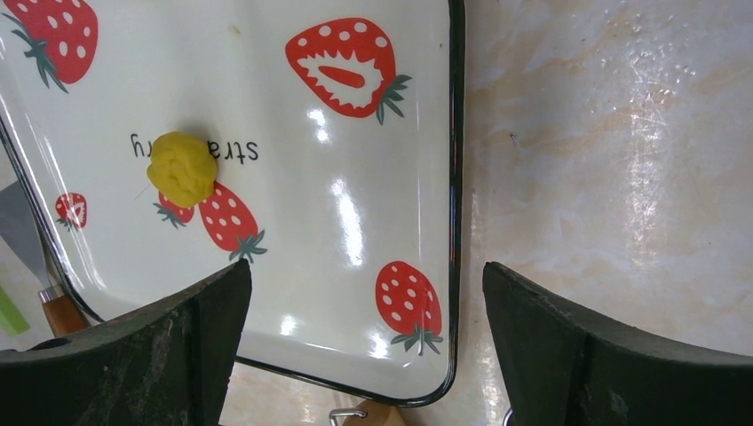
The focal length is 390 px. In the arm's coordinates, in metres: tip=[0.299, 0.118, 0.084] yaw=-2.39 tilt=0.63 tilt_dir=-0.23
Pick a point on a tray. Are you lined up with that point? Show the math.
Tray: at (314, 90)
Where the gripper would land, going straight down: (413, 215)
Offset right in the image ≈ -0.055 m
Offset up in the image ≈ 0.063 m
Image right, in the arm's axes = (cos(yaw), sin(yaw)) = (cos(-2.39), sin(-2.39)) = (-0.731, -0.683)
Image up, in the arm's axes = (-sin(yaw), cos(yaw)) = (0.683, -0.731)
Move = offset right × image right + offset up × image up = -0.055 × (-0.731, -0.683) + 0.063 × (0.683, -0.731) = (0.083, -0.008) m
New position = tip + move = (0.299, 0.118) + (0.083, -0.008) = (0.382, 0.110) m
Distance to move = √(0.083² + (-0.008)²) = 0.083 m
Lined up (within 0.02 m)? 0.083 ≥ 0.02, so no
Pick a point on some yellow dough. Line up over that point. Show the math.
Yellow dough: at (181, 170)
Where the gripper would land, going straight down: (413, 215)
Offset right in the image ≈ -0.131 m
Offset up in the image ≈ 0.017 m
Image right, in the arm's axes = (cos(yaw), sin(yaw)) = (cos(-2.39), sin(-2.39)) = (-0.731, -0.683)
Image up, in the arm's axes = (-sin(yaw), cos(yaw)) = (0.683, -0.731)
Move = offset right × image right + offset up × image up = -0.131 × (-0.731, -0.683) + 0.017 × (0.683, -0.731) = (0.107, 0.077) m
New position = tip + move = (0.299, 0.118) + (0.107, 0.077) = (0.406, 0.195) m
Distance to move = √(0.107² + 0.077²) = 0.132 m
Lined up before moving (within 0.02 m)? 0.132 ≥ 0.02, so no
